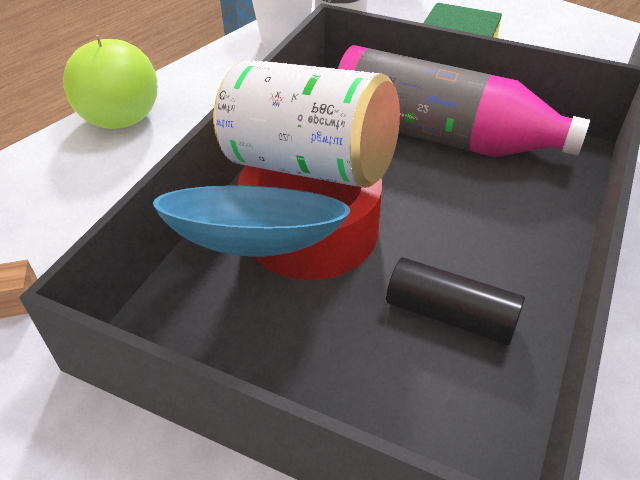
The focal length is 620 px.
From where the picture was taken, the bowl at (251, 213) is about 424 millimeters away.
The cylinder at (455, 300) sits 396 millimeters from the camera.
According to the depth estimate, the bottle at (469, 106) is 505 millimeters from the camera.
